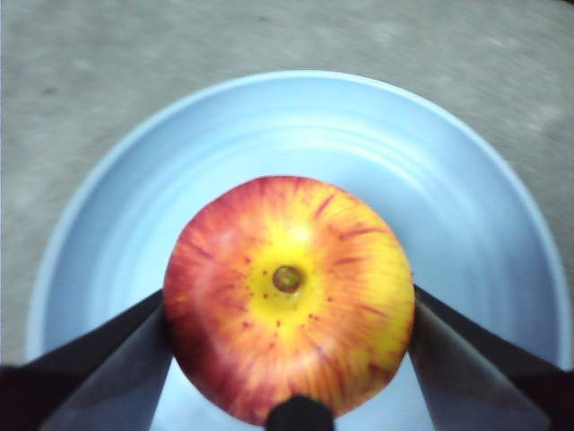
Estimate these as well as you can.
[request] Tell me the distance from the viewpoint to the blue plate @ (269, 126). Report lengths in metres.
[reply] Roughly 0.203 m.
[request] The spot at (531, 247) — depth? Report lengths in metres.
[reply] That's 0.158 m.
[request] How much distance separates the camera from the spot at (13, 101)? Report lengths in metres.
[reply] Close to 0.219 m.
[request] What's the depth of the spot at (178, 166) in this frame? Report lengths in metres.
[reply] Around 0.199 m.
